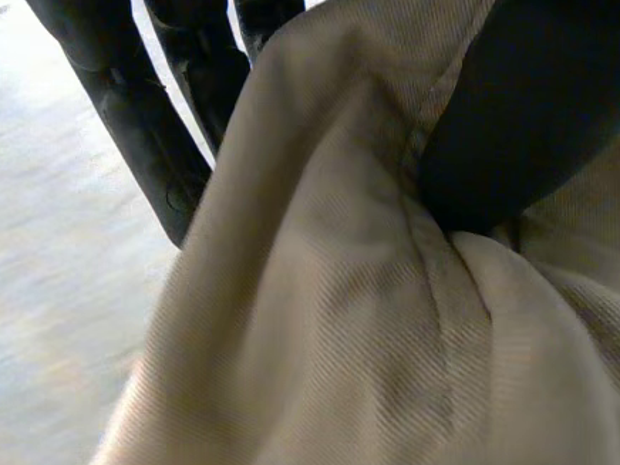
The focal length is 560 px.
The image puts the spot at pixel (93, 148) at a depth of 57.9 centimetres.
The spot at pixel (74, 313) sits 53.4 centimetres from the camera.
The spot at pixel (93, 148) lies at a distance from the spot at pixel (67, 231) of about 8.8 centimetres.
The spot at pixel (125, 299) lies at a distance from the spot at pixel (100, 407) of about 10.0 centimetres.
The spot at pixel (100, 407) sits 51.5 centimetres from the camera.
